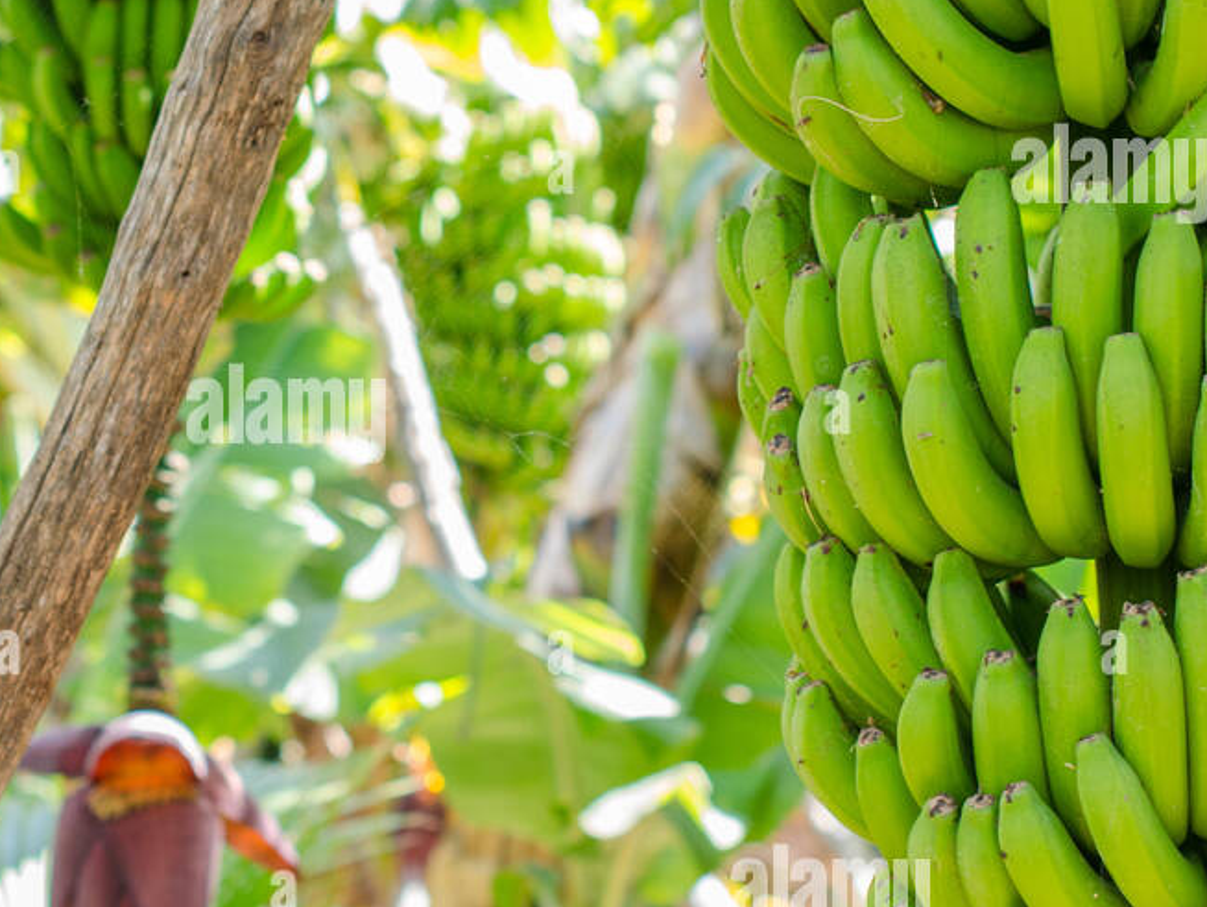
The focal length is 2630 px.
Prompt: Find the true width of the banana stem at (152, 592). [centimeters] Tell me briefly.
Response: Width-wise, the banana stem at (152, 592) comes in at 3 cm.

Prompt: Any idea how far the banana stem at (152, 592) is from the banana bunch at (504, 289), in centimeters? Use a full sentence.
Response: The 3D distance between the banana stem at (152, 592) and the banana bunch at (504, 289) comes to 160 cm.

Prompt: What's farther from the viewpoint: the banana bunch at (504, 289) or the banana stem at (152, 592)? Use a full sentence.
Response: Comparing how far the banana bunch at (504, 289) and the banana stem at (152, 592) are from the camera, the farther is the banana bunch.

